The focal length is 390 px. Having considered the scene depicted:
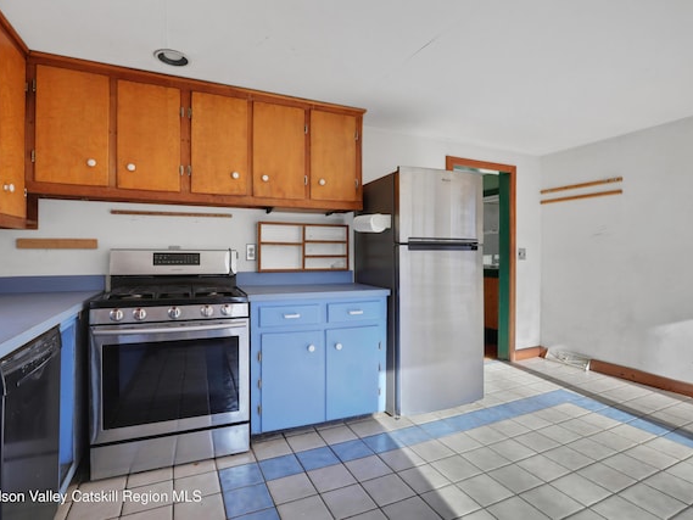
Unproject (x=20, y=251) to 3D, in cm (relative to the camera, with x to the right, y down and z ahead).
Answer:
(-205, -5, 255)

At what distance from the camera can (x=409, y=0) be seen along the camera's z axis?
69.6 inches

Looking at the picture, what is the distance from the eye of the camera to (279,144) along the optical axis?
2818 mm

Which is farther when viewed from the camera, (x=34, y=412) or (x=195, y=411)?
(x=195, y=411)

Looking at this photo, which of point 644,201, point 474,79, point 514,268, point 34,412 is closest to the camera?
point 34,412

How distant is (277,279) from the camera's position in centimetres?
310

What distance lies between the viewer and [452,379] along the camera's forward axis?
292 centimetres

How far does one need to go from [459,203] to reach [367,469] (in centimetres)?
190

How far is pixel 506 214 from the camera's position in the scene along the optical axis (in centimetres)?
430

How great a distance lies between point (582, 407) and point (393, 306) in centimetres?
173

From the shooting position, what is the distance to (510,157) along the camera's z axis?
4263mm

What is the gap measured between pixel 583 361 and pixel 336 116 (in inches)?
137

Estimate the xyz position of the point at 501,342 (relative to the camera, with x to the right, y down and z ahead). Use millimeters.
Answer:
(1771, 945, 4364)

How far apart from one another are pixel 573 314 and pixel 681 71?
8.22ft

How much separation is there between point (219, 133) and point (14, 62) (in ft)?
3.47

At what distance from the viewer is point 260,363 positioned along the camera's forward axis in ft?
8.09

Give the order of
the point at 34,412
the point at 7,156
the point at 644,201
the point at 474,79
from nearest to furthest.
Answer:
1. the point at 34,412
2. the point at 7,156
3. the point at 474,79
4. the point at 644,201

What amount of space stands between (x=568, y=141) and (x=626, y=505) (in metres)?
3.31

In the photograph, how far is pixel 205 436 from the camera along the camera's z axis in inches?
89.5

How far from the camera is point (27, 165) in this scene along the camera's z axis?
2.28 meters

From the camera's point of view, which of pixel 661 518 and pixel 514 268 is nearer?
pixel 661 518

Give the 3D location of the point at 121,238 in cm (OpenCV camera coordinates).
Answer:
(-154, -15, 274)
